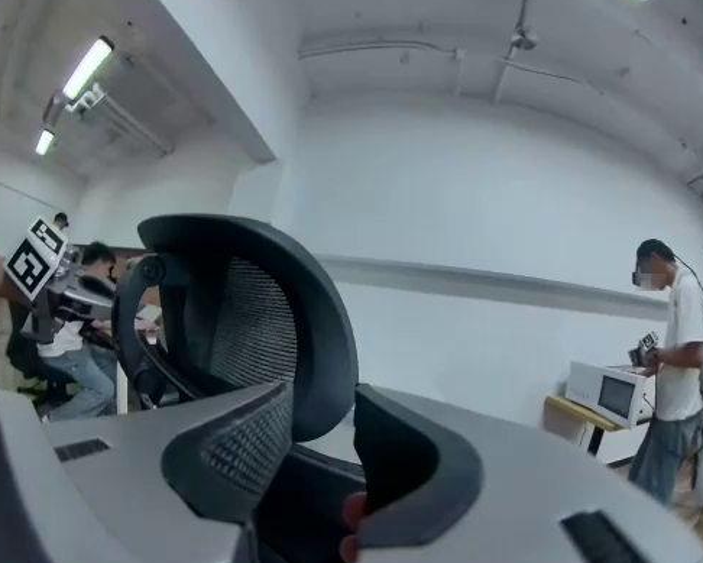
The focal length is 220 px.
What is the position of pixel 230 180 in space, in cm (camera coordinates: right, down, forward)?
(-111.0, -95.3, 174.2)

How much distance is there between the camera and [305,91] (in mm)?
1655

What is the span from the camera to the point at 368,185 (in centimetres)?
147.3

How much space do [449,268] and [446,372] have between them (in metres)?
0.668

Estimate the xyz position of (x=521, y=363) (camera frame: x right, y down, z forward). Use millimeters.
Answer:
(1160, 552, 1252)

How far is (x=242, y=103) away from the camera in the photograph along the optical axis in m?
0.973

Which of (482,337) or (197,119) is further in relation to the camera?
(197,119)

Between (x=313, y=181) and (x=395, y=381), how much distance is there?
152.8 cm

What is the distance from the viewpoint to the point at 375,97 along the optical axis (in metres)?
1.651

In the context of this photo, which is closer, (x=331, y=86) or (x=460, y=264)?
(x=460, y=264)

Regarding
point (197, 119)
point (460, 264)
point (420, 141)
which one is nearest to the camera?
point (460, 264)

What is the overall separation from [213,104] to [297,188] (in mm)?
812

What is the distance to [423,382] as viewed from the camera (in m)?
1.326

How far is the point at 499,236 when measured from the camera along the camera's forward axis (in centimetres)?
129.2

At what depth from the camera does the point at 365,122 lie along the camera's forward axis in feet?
5.241

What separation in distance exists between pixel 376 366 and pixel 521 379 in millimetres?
1009

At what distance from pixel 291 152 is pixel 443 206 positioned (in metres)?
1.232

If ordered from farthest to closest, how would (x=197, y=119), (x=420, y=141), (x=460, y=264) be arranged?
1. (x=197, y=119)
2. (x=420, y=141)
3. (x=460, y=264)

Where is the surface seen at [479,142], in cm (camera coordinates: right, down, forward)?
(102.5, -107.8, 143.7)

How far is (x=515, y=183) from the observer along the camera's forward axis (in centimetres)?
134.3

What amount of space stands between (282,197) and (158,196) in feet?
6.135

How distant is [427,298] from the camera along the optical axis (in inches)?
55.99

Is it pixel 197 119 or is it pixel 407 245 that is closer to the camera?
pixel 407 245
